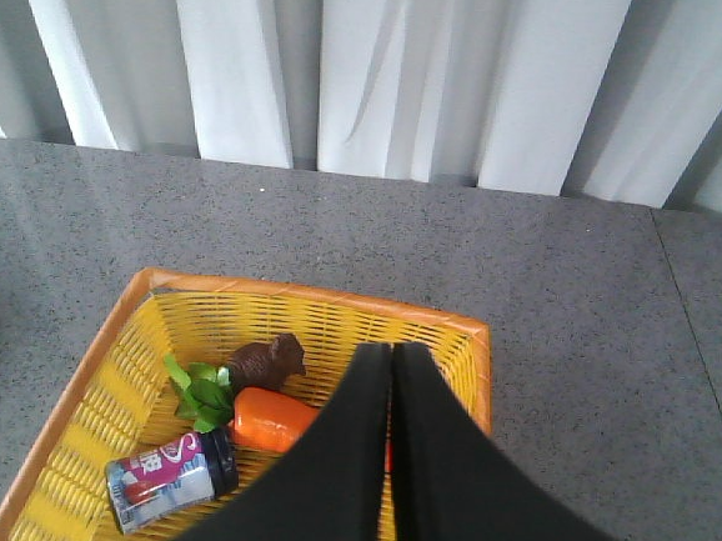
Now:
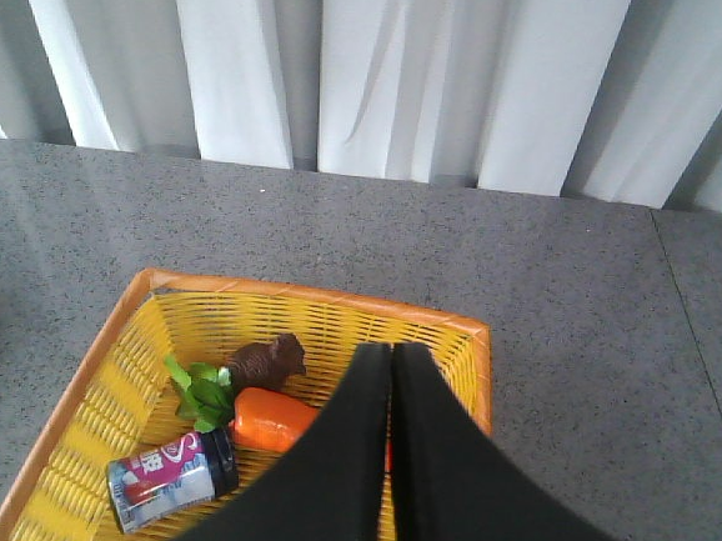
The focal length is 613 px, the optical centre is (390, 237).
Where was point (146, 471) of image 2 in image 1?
[146, 471]
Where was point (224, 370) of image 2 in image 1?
[223, 370]
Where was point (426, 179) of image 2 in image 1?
[426, 178]
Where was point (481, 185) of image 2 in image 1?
[481, 184]
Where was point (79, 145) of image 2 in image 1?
[78, 145]
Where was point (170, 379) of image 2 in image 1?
[169, 379]
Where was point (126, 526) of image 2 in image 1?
[126, 526]
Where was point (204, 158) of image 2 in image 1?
[203, 157]
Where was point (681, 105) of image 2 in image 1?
[681, 105]
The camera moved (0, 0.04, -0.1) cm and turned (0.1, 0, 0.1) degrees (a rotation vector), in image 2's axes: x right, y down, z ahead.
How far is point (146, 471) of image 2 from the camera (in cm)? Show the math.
Match in image 1: (146, 471)
Lens distortion: small
Corrected for the turn = (146, 471) rotated by (-0.1, 0, -0.1) degrees = (146, 473)
Shift in y = 473 - 471 = 2 px, too small to triangulate
Depth by eye ≈ 40.7 cm
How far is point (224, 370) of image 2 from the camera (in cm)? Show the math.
Match in image 1: (223, 370)
Lens distortion: small
Corrected for the turn = (223, 370) rotated by (-0.1, 0, -0.1) degrees = (223, 371)
Shift in x = 223 - 224 = -1 px, too small to triangulate
Depth by eye ≈ 45.9 cm
